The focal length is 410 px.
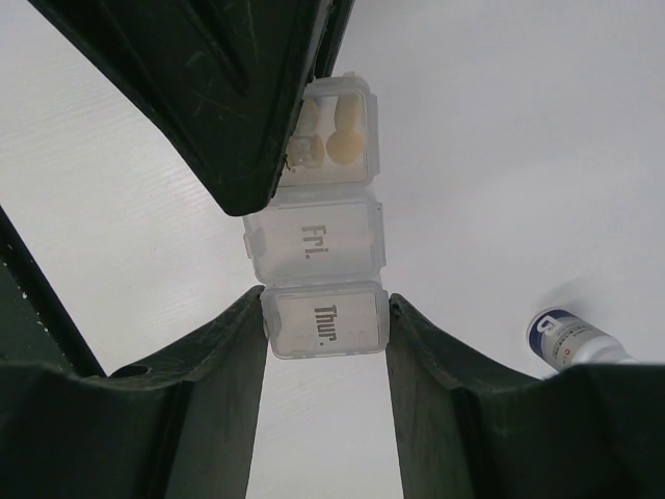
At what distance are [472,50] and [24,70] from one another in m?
0.316

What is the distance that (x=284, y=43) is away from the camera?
75mm

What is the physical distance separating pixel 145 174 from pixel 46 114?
0.241 ft

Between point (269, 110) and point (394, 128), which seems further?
point (394, 128)

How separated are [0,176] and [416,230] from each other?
0.309 m

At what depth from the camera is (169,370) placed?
0.242 feet

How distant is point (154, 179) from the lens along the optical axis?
0.977 feet

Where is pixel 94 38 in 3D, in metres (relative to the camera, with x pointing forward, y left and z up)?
(0.076, 0.045, 0.040)

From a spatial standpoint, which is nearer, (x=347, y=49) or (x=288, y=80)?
(x=288, y=80)

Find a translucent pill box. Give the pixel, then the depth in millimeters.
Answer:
(317, 239), 115 millimeters

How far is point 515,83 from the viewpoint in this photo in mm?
321

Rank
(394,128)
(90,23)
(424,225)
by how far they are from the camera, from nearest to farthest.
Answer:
(90,23) < (394,128) < (424,225)

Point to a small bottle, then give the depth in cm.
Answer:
[569,341], 33.7 cm

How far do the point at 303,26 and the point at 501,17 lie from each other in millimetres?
301

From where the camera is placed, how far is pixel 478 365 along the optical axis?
80 mm

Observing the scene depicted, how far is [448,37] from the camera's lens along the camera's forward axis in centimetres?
30.4

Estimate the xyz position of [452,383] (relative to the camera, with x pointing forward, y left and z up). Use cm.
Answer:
(6.6, -1.9, -2.2)

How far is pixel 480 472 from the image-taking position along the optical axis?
0.190 ft

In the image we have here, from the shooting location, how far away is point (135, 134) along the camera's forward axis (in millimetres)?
288
